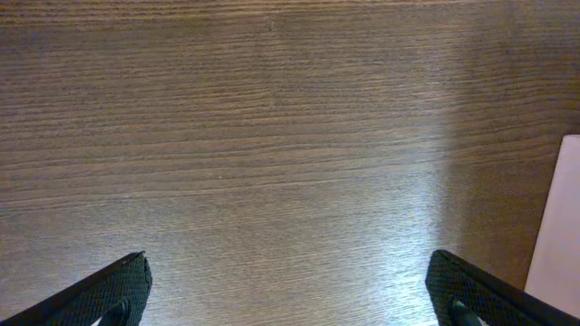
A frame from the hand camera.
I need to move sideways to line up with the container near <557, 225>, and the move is 18.9 cm to the right.
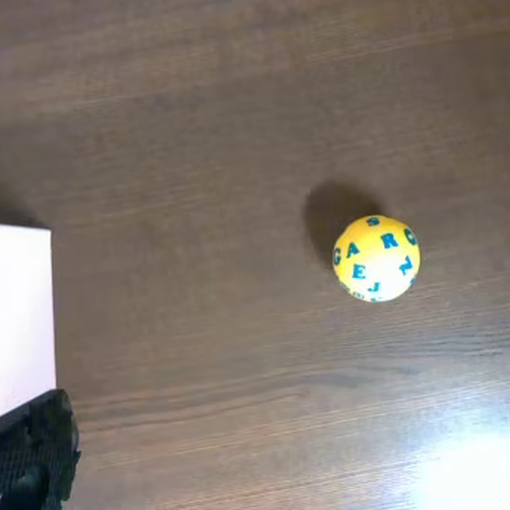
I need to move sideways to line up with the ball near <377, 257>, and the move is 4.9 cm to the right.
